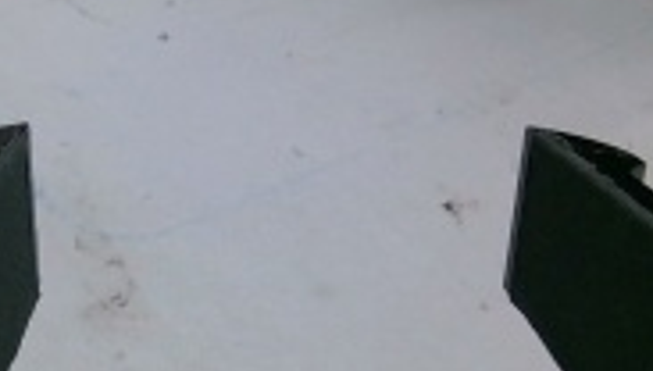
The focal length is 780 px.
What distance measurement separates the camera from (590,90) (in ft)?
1.128

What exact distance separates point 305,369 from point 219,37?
7.20 inches

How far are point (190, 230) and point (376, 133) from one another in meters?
0.089

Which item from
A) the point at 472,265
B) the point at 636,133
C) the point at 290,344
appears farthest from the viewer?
the point at 636,133

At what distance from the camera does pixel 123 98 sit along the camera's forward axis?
0.306m

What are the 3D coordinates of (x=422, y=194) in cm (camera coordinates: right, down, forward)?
(3.2, 0.3, 27.9)

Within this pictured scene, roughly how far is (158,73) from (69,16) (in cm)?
6.8

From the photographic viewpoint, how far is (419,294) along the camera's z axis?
9.57 inches

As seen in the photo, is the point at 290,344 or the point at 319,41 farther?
the point at 319,41

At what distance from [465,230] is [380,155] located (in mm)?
45

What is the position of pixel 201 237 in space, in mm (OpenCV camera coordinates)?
(-41, 17, 250)

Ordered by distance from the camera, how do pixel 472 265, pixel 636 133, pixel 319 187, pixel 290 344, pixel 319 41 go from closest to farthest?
pixel 290 344 < pixel 472 265 < pixel 319 187 < pixel 636 133 < pixel 319 41

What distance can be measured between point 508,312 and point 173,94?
15.3 centimetres

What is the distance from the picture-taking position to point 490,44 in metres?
0.367

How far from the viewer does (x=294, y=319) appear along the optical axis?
229 mm

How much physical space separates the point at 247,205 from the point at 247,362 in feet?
0.213

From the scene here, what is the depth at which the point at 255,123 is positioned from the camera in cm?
30.2

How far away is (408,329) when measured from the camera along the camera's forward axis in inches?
9.10

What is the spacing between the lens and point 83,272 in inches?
9.15

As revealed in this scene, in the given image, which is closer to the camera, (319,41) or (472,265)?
(472,265)

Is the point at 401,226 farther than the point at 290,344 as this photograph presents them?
Yes

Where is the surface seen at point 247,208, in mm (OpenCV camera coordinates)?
(-27, 8, 263)

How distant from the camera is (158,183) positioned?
10.53 inches
